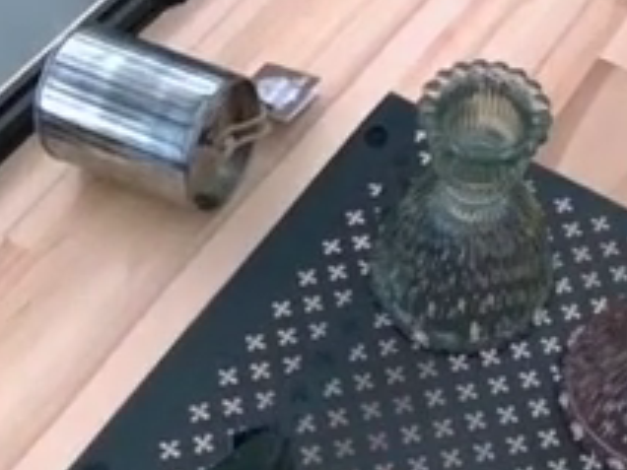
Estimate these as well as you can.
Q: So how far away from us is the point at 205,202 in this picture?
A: Approximately 52.7 centimeters
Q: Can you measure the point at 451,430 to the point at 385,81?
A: Approximately 31.5 centimeters
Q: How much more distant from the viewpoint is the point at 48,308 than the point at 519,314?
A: Approximately 18.2 centimeters
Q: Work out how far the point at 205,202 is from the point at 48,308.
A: Approximately 9.8 centimeters
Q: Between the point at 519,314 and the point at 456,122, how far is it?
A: Approximately 8.2 centimeters
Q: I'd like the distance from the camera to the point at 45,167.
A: Approximately 56.5 centimeters
